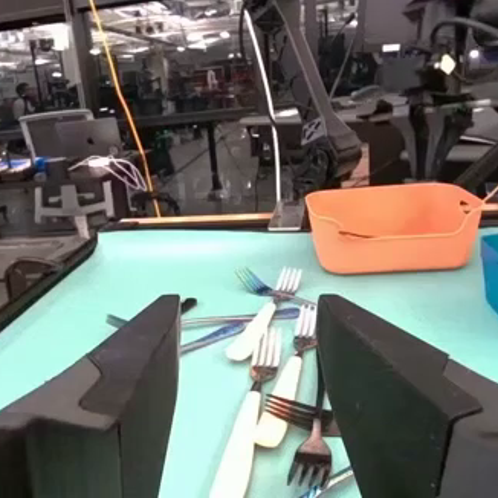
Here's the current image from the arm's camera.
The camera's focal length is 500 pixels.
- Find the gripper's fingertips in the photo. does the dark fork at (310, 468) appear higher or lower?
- Lower.
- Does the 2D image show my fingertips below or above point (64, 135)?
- Below.
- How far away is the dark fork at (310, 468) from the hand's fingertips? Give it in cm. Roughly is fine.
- 26 centimetres.
